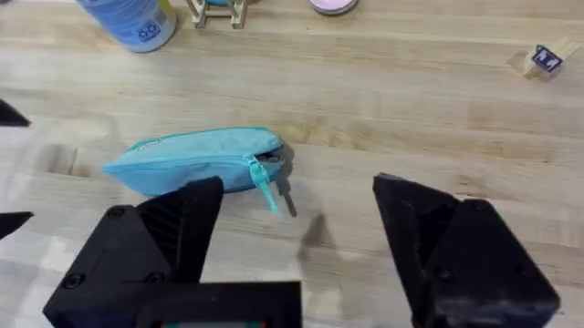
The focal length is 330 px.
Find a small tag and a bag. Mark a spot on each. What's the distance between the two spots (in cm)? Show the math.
Small tag: at (547, 58), depth ≈ 40.8 cm
Bag: at (196, 161), depth ≈ 38.9 cm
Gap across the image ≈ 44.1 cm
Depth gap = 40.8 − 38.9 = 1.9 cm
Distance = √(gap across the image² + depth gap²) = √(44.1² + 1.9²) = 44.1 cm
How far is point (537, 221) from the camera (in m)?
0.401
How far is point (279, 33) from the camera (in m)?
0.535
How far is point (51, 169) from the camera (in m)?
0.525
